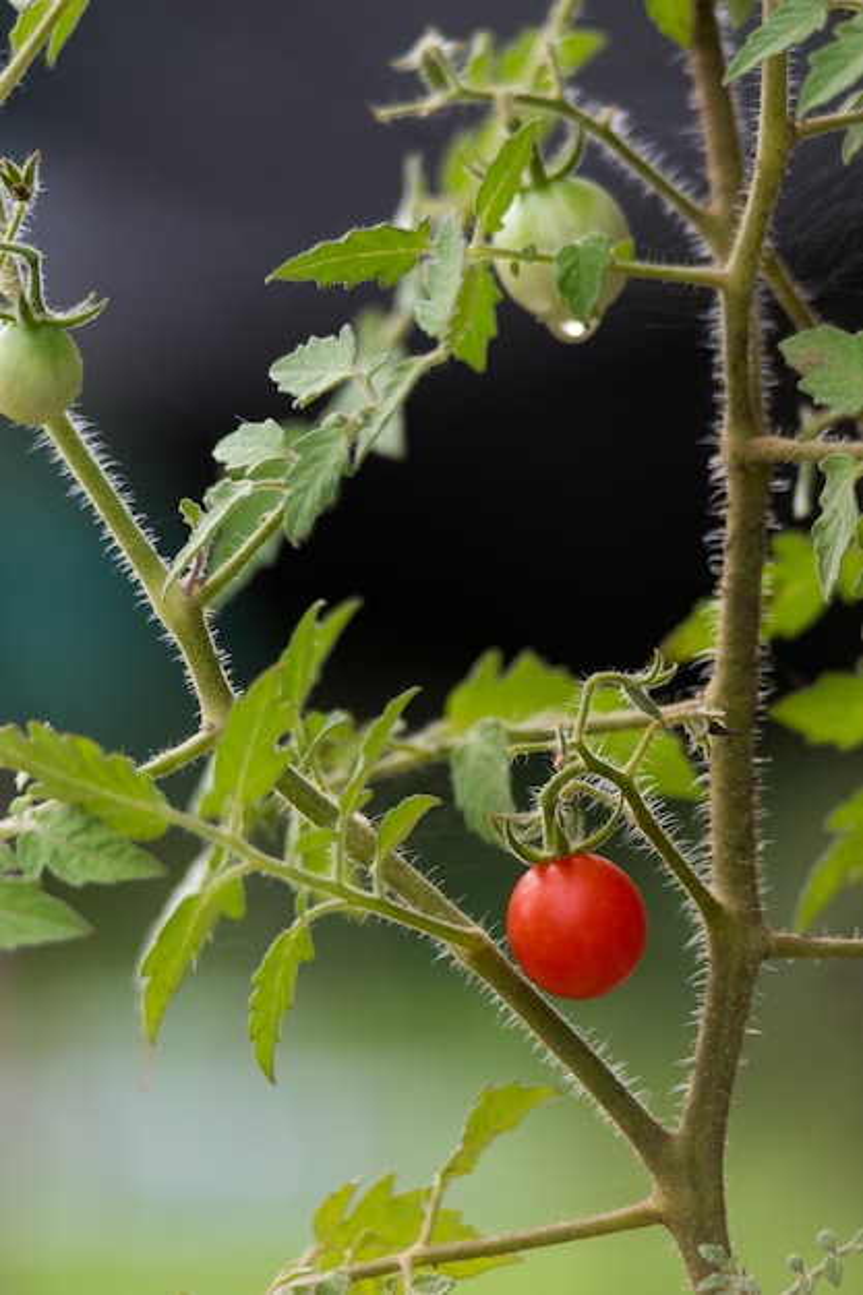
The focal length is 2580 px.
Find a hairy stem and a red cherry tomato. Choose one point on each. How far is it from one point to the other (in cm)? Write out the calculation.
Hairy stem: pixel (495, 973), depth ≈ 44.1 cm
Red cherry tomato: pixel (578, 925), depth ≈ 43.8 cm
Difference in the image plane ≈ 1.6 cm
Depth difference = 44.1 - 43.8 = 0.3 cm
Total distance = √(difference in the image plane² + depth difference²) = √(1.6² + 0.3²) = 1.6 cm
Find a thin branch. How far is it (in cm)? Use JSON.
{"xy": [489, 1244], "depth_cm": 43.7}
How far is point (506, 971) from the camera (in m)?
0.443
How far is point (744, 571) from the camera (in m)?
0.472
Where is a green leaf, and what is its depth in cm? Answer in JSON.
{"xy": [272, 712], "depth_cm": 37.9}
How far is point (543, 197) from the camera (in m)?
0.518
